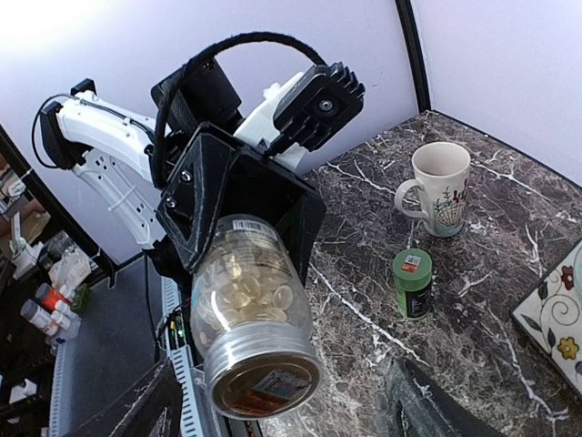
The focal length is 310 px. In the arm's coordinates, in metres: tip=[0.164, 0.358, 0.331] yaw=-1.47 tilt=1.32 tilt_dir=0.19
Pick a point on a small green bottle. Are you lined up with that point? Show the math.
Small green bottle: at (413, 263)
Going straight down, the gripper lands at: (283, 377)
Error right in the image: about 0.091 m
Error up in the image: about 0.195 m
Image right, in the arm's axes = (cos(yaw), sin(yaw)) = (cos(-1.47), sin(-1.47)) = (0.101, -0.995)
Image up, in the arm's axes = (-sin(yaw), cos(yaw)) = (0.995, 0.101)
Move = error right * image right + error up * image up = 0.091 * (0.101, -0.995) + 0.195 * (0.995, 0.101) = (0.203, -0.071) m
Target = tip + move = (0.164, 0.358) + (0.203, -0.071) = (0.367, 0.287) m
Length of the move = sqrt(0.203^2 + (-0.071)^2) = 0.215 m
Lined up (within 0.02 m)? 0.215 >= 0.02, so no
